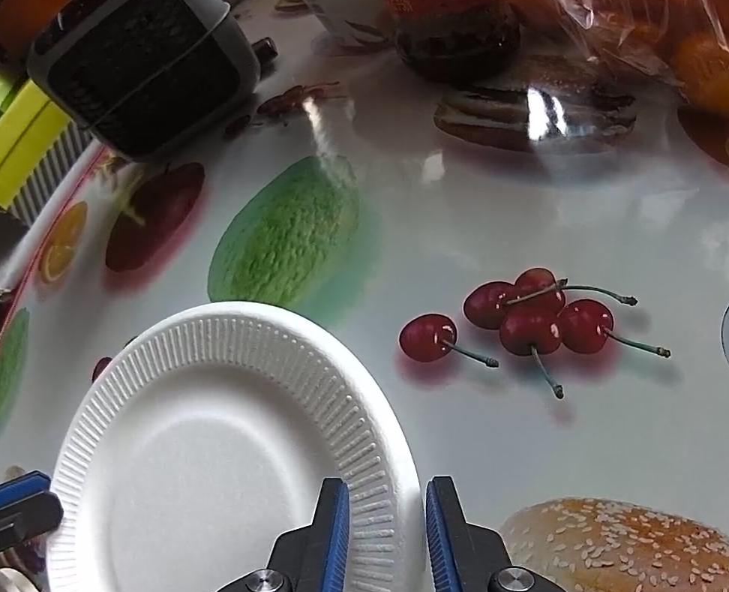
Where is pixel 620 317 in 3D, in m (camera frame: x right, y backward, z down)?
(0.081, -0.131, 0.004)

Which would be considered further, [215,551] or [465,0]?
[465,0]

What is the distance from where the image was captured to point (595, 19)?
16.4 cm

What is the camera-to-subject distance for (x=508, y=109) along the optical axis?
19.4cm

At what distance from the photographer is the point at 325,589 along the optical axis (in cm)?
7.0

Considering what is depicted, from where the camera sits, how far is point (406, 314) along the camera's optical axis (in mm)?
161

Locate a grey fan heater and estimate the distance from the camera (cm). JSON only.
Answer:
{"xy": [143, 51], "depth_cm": 22.1}

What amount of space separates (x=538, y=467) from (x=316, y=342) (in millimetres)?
79

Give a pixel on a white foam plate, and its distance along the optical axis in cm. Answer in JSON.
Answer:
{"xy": [226, 486], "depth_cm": 14.9}

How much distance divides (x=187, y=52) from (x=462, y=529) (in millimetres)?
273

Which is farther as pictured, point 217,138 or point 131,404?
point 217,138

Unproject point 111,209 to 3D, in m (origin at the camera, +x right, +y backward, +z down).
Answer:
(-0.183, -0.299, -0.069)

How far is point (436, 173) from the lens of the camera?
189 mm

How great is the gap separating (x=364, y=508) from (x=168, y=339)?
0.11 m

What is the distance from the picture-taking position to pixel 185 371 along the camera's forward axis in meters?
0.17

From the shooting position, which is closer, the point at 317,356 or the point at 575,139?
the point at 317,356

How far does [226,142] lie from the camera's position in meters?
0.27

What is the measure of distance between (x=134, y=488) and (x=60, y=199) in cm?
39.1

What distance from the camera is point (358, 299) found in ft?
0.56
